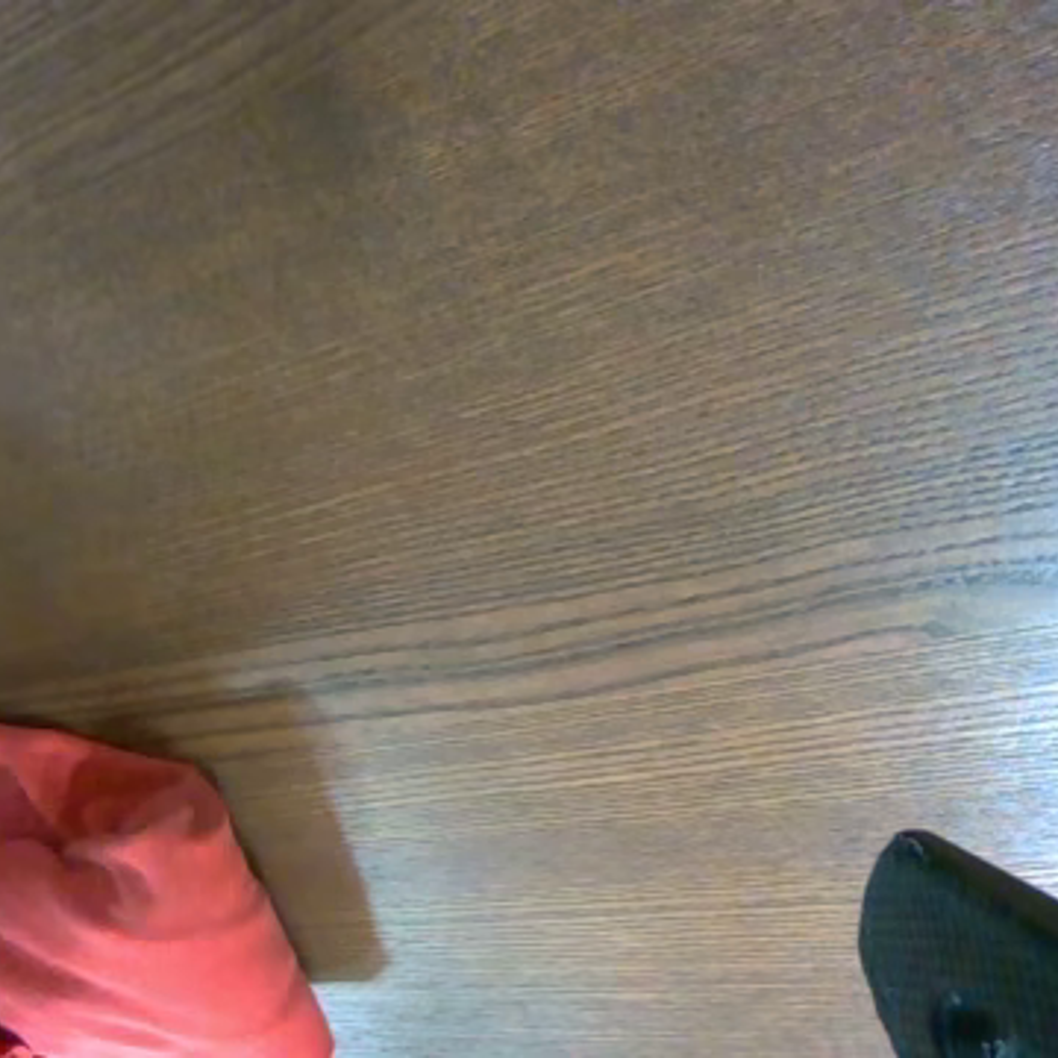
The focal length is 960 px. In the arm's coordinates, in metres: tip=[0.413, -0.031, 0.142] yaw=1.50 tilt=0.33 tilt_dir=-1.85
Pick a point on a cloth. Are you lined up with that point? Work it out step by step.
Cloth: pixel (139, 965)
Where the gripper would land: (628, 459)
Offset right in the picture ≈ -0.122 m
Offset up in the picture ≈ -0.153 m
Picture right, in the arm's axes = (cos(yaw), sin(yaw)) = (cos(1.50), sin(1.50)) = (0.071, 0.997)
Picture up, in the arm's axes = (-sin(yaw), cos(yaw)) = (-0.997, 0.071)
Move = offset right · picture right + offset up · picture up = -0.122 · (0.071, 0.997) + (-0.153) · (-0.997, 0.071) = (0.144, -0.132) m
Goal = tip + move = (0.413, -0.031) + (0.144, -0.132) = (0.557, -0.163) m
Length of the move = √(0.144² + (-0.132)²) = 0.195 m
Lined up (within 0.02 m)? 0.195 ≥ 0.02, so no
